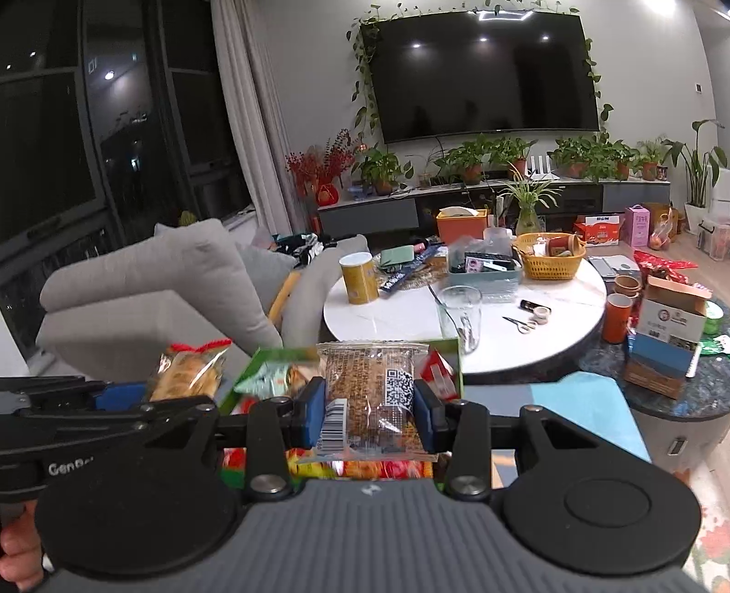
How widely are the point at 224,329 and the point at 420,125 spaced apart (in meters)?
2.035

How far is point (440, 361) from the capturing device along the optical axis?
35.2cm

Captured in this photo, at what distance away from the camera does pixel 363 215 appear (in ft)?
7.431

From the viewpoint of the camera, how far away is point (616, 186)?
5.811 feet

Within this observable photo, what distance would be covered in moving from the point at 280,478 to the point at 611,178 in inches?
102.09

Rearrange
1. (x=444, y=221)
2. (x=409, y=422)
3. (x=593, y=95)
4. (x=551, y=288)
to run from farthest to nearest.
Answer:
(x=593, y=95) > (x=444, y=221) > (x=551, y=288) > (x=409, y=422)

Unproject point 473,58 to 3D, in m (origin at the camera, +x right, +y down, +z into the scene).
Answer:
(0.712, -1.588, 1.779)

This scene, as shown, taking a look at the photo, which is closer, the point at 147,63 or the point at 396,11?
the point at 147,63

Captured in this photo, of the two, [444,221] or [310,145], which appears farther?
[310,145]

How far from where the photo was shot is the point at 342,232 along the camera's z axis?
233.4 centimetres

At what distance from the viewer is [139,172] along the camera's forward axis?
4.417ft

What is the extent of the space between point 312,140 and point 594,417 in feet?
7.926

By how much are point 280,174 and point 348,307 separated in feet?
5.564

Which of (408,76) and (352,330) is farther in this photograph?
(408,76)

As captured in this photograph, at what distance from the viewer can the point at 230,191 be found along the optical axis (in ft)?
6.831

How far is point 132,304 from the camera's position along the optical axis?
457mm

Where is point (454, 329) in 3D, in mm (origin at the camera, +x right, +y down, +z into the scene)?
(159, 59, 596)

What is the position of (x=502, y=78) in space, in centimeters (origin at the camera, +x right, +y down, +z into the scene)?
(91.1, -146.2, 180.3)

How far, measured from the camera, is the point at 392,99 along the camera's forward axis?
79.93 inches

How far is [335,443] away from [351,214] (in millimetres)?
2237

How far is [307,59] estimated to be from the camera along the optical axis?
198.5cm

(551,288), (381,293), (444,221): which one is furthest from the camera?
(444,221)

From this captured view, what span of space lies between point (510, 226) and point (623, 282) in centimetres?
44.8
